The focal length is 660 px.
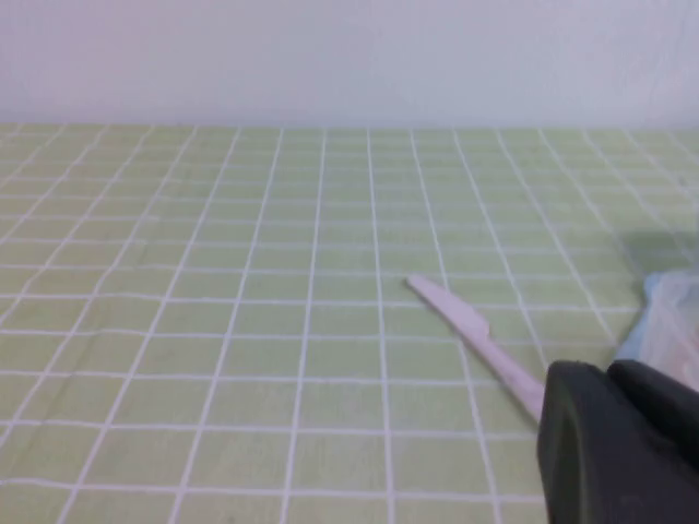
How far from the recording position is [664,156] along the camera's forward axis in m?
0.707

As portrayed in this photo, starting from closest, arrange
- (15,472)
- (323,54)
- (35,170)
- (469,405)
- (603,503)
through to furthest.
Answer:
(603,503) < (15,472) < (469,405) < (35,170) < (323,54)

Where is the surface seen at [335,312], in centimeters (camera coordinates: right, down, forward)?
(-1.0, 2.9, 43.6)

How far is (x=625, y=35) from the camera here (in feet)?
2.334

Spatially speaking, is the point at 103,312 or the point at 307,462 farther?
the point at 103,312

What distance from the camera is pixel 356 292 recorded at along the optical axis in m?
0.460

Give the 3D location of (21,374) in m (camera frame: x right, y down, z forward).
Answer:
(-0.185, 0.060, 0.376)

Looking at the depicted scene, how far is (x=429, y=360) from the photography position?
0.393m

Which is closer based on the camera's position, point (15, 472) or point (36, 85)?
point (15, 472)

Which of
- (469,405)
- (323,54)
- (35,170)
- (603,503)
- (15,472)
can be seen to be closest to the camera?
(603,503)

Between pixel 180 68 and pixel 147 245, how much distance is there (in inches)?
11.33

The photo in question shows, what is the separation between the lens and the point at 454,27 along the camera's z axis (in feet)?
2.304

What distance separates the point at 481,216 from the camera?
56.9 cm

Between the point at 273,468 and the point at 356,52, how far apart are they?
20.27 inches

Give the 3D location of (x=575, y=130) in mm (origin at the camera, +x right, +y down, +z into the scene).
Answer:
(259, -160, 774)

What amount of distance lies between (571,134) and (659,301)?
0.468m

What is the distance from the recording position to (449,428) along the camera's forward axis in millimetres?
344

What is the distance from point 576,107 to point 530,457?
21.07 inches

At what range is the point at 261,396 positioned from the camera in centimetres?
36.3

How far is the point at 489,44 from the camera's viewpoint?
0.713m

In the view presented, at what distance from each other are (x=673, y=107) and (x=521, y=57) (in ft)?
0.623

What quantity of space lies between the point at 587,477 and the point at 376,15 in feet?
2.230

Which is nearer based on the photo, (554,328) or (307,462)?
(307,462)
